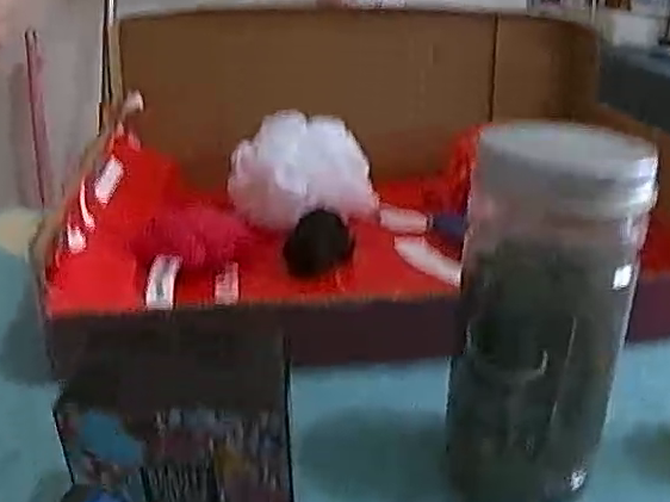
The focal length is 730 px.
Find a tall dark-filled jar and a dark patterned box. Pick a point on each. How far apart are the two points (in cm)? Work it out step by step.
Tall dark-filled jar: pixel (546, 326), depth ≈ 22.1 cm
Dark patterned box: pixel (188, 469), depth ≈ 20.1 cm
Gap across the image ≈ 11.3 cm
Depth gap = 22.1 − 20.1 = 2.0 cm
Straight-line distance = √(gap across the image² + depth gap²) = √(11.3² + 2.0²) = 11.5 cm
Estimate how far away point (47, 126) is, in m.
1.307
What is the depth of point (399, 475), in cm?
26.9
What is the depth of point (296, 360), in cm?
32.6
